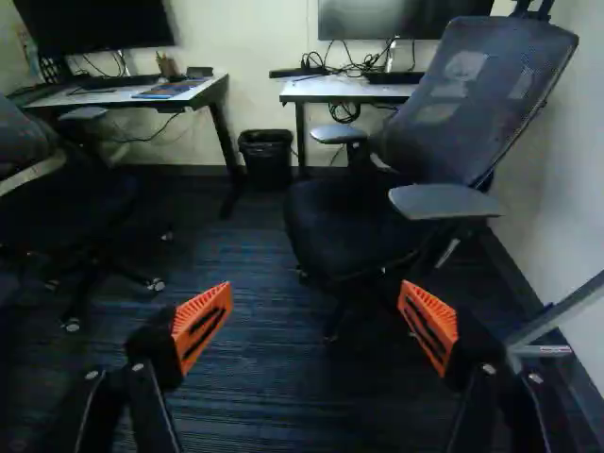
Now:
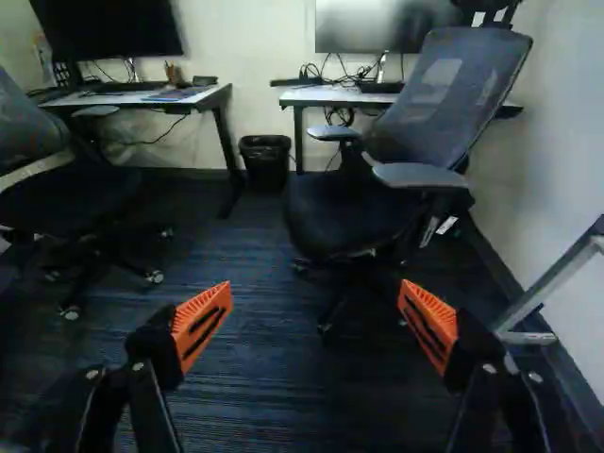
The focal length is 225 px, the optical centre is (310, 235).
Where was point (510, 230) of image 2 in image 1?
[526, 234]
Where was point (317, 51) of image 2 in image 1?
[320, 38]
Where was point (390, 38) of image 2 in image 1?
[401, 22]
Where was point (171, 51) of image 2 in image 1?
[163, 41]
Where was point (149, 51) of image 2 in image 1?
[140, 42]
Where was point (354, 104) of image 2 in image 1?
[361, 98]
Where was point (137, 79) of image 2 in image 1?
[128, 73]
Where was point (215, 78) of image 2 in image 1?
[210, 69]
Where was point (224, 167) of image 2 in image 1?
[223, 163]
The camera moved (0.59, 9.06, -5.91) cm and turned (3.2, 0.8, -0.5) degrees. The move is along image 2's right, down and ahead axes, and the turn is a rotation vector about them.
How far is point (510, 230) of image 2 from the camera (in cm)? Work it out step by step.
Same point in image 1: (526, 234)
Lens distortion: small
Without the rotation = (526, 234) rotated by (-3.2, -0.8, 0.5) degrees = (520, 248)
Shift in y = 248 - 230 = 18 px
Pixels from centre = 248 - 235 = 13 px
Depth = (focal length * move down - pixels from centre * move ahead) / shift = (225 * 9.06 - 13 * (-5.91)) / 18 = (2038.5 - (-76.83)) / 18 = 2115.33 / 18 = 117.5 cm
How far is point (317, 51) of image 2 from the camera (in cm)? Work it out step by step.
Same point in image 1: (320, 38)
Lens distortion: small
Without the rotation = (320, 38) rotated by (-3.2, -0.8, 0.5) degrees = (318, 59)
Shift in y = 59 - 51 = 8 px, too small to triangulate
Depth ≈ 130.6 cm
